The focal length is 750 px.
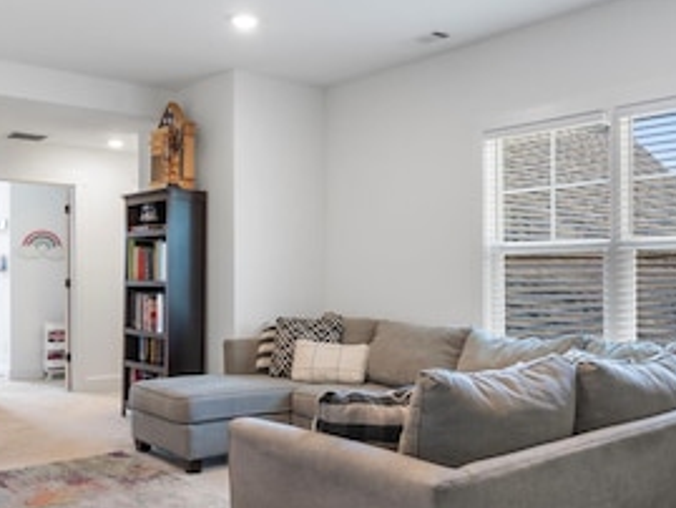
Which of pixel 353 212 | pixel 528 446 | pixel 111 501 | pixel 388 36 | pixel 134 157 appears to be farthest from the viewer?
pixel 134 157

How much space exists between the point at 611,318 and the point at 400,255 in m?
1.62

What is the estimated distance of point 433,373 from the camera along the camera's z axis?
6.40 feet

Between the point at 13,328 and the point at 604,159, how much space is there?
6.74m

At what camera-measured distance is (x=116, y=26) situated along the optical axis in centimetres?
443

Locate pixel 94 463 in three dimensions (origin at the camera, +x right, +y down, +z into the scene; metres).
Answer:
(-1.39, 1.21, 4.40)

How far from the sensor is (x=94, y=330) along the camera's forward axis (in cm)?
747

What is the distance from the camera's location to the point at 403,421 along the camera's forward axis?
2019mm

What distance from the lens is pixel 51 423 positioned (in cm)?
571

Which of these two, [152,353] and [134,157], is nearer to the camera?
[152,353]

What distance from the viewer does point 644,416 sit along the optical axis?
2.36 m

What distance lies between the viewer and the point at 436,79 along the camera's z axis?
16.2 feet

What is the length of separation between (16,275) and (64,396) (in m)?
2.05

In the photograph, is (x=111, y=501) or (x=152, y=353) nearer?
(x=111, y=501)

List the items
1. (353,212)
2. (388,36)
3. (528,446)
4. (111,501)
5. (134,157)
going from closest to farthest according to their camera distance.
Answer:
(528,446)
(111,501)
(388,36)
(353,212)
(134,157)

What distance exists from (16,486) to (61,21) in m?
2.55

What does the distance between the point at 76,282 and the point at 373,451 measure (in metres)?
6.02

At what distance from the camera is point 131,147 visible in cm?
742

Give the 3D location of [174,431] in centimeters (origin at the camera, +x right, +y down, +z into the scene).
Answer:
(-91, 99, 427)

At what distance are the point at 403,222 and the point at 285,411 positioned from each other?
1.52m

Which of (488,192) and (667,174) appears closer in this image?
(667,174)

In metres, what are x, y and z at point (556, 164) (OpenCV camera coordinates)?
(1.27, -0.52, 4.27)

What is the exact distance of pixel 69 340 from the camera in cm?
735
